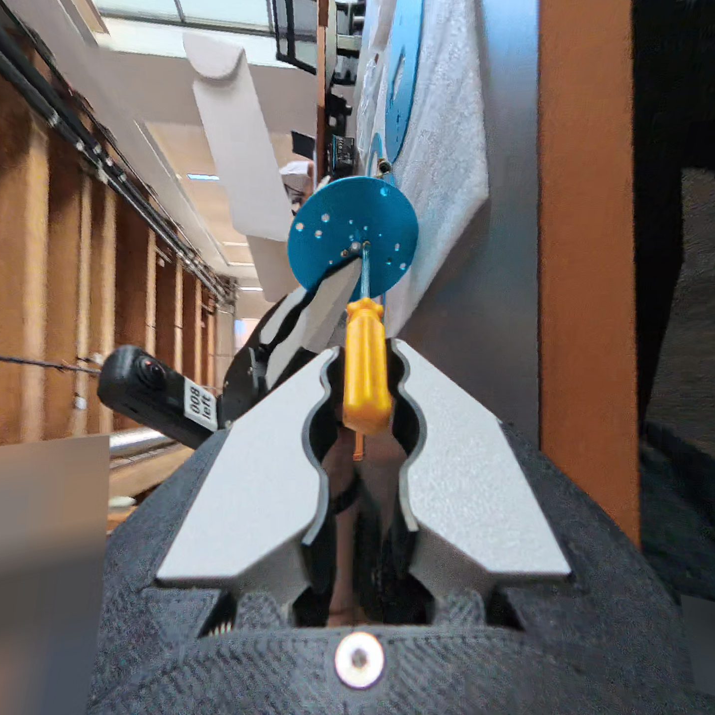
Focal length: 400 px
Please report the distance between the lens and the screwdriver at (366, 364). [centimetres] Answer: 13.9 centimetres.
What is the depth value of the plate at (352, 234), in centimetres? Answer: 24.0 centimetres.
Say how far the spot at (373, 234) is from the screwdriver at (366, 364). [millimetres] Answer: 127 millimetres.
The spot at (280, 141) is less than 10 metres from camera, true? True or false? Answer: True.
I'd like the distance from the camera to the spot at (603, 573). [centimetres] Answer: 6.1 centimetres.
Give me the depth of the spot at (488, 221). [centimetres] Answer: 15.3 centimetres.
